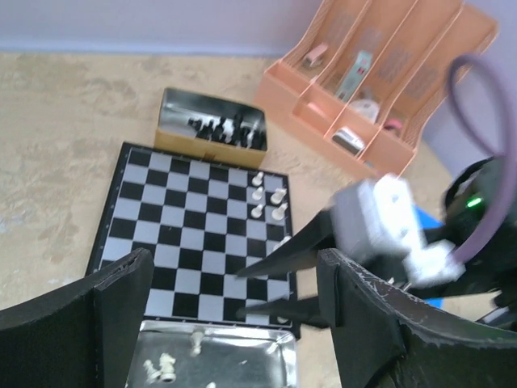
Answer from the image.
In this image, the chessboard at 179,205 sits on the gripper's left.
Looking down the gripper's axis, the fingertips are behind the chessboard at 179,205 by 26 cm.
